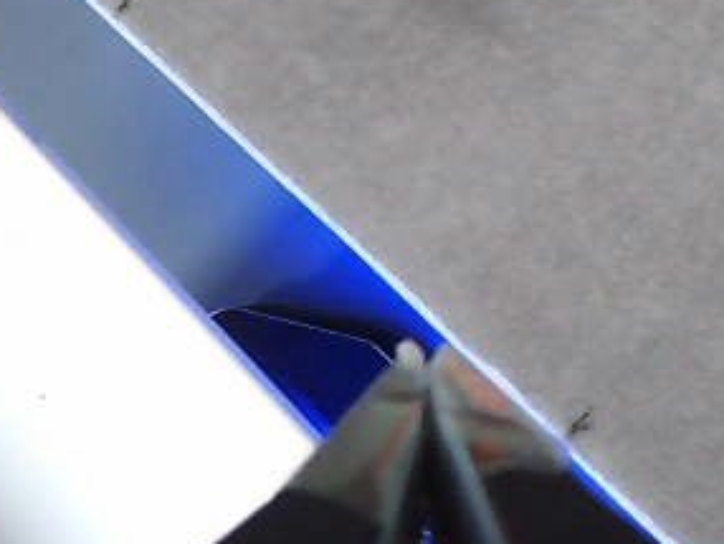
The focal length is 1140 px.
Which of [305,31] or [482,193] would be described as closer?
[482,193]

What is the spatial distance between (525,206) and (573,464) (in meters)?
0.08

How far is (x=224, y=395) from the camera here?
14.47 inches

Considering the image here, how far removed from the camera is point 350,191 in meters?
0.37

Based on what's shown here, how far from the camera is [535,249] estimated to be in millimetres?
353

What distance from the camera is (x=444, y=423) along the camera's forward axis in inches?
4.43

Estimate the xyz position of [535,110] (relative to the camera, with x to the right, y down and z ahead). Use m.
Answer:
(0.056, -0.052, 0.361)

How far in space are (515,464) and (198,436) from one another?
274mm

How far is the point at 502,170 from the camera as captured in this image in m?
0.36

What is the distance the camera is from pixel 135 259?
389mm

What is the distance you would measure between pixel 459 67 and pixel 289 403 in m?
0.12

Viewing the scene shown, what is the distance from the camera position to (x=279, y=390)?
37.6 centimetres

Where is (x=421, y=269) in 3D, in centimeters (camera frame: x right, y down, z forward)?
(1.9, -0.1, 36.0)

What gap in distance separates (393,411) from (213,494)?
0.857 feet

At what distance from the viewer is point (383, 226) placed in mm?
366

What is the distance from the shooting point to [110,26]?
41.6 centimetres

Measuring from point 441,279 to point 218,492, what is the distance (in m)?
0.10

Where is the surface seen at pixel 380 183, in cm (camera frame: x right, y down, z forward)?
(0.6, -2.9, 37.0)

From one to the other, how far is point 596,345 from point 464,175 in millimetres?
68

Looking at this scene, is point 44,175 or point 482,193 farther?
point 44,175
